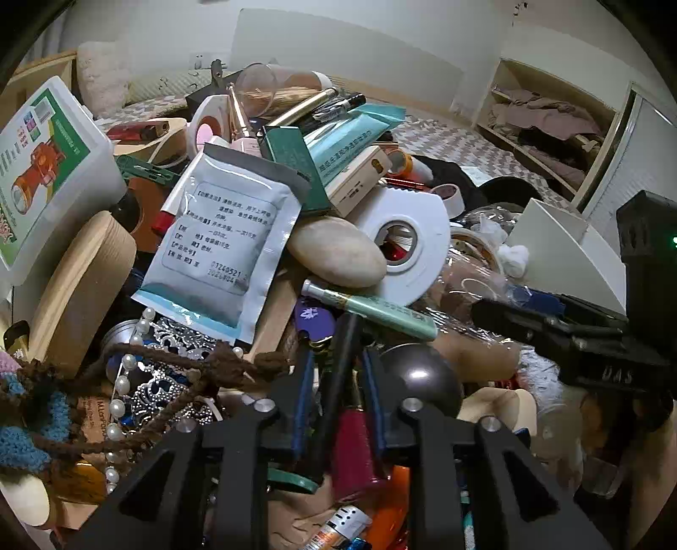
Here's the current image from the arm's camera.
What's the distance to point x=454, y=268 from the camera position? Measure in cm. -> about 18.0 centimetres
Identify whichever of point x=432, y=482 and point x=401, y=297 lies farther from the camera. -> point x=401, y=297
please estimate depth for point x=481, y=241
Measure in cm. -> about 20.4 centimetres
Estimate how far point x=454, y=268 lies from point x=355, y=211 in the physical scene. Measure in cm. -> about 8.5 centimetres
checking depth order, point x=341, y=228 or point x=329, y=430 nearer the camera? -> point x=329, y=430
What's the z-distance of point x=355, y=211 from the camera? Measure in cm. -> about 17.4 centimetres
